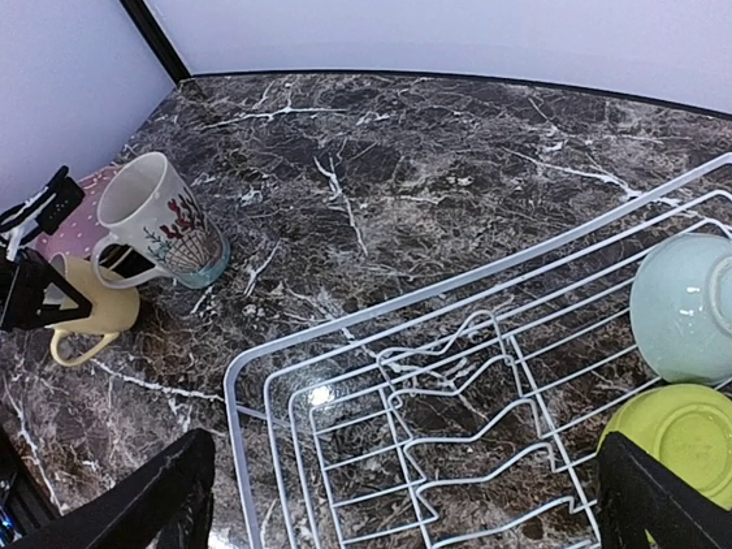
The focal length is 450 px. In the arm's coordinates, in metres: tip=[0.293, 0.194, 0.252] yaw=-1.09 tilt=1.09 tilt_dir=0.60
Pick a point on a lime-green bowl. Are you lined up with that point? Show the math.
Lime-green bowl: pixel (689, 426)
Where the gripper would land if it went straight down: (480, 498)
Error right in the picture: about 0.135 m
Error up in the picture: about 0.021 m
Picture right, in the arm's axes = (cos(yaw), sin(yaw)) = (cos(-1.09), sin(-1.09)) = (0.462, -0.887)
Picture up, in the arm's axes = (-sin(yaw), cos(yaw)) = (0.887, 0.462)
Move = error right * picture right + error up * picture up = 0.135 * (0.462, -0.887) + 0.021 * (0.887, 0.462) = (0.081, -0.110) m
New position = tip + move = (0.293, 0.194) + (0.081, -0.110) = (0.374, 0.084) m
Length of the move = sqrt(0.081^2 + (-0.110)^2) = 0.137 m
Lined up (within 0.02 m)? 0.137 >= 0.02, so no
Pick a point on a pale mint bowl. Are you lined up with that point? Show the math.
Pale mint bowl: pixel (700, 295)
Where the gripper would land if it went straight down: (480, 498)
Error right in the picture: about 0.158 m
Error up in the picture: about 0.098 m
Picture right, in the arm's axes = (cos(yaw), sin(yaw)) = (cos(-1.09), sin(-1.09)) = (0.462, -0.887)
Picture up, in the arm's axes = (-sin(yaw), cos(yaw)) = (0.887, 0.462)
Move = error right * picture right + error up * picture up = 0.158 * (0.462, -0.887) + 0.098 * (0.887, 0.462) = (0.160, -0.095) m
New position = tip + move = (0.293, 0.194) + (0.160, -0.095) = (0.453, 0.099) m
Length of the move = sqrt(0.160^2 + (-0.095)^2) = 0.186 m
Lined up (within 0.02 m)? 0.186 >= 0.02, so no
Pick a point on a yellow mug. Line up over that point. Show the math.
Yellow mug: pixel (113, 314)
Where the gripper would land if it went straight down: (480, 498)
Error right in the picture: about -0.360 m
Error up in the picture: about 0.154 m
Picture right, in the arm's axes = (cos(yaw), sin(yaw)) = (cos(-1.09), sin(-1.09)) = (0.462, -0.887)
Picture up, in the arm's axes = (-sin(yaw), cos(yaw)) = (0.887, 0.462)
Move = error right * picture right + error up * picture up = -0.360 * (0.462, -0.887) + 0.154 * (0.887, 0.462) = (-0.030, 0.390) m
New position = tip + move = (0.293, 0.194) + (-0.030, 0.390) = (0.263, 0.584) m
Length of the move = sqrt((-0.030)^2 + 0.390^2) = 0.391 m
Already lined up (within 0.02 m)? 0.391 >= 0.02, so no
